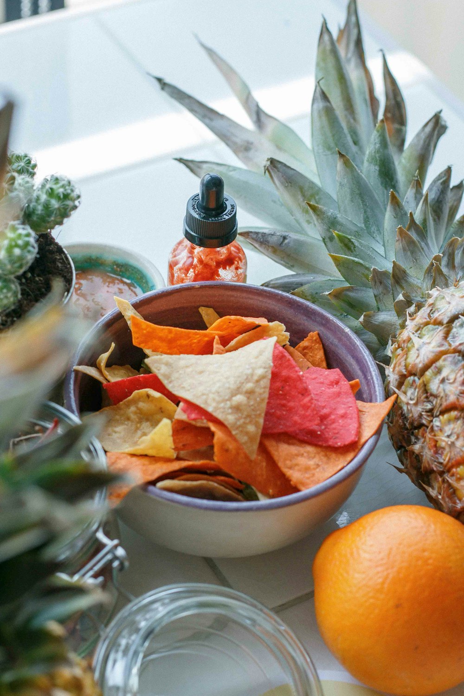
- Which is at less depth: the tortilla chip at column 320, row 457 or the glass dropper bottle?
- the tortilla chip
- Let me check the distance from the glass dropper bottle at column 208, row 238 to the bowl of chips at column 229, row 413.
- 13.7cm
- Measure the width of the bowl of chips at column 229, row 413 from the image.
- 15.2cm
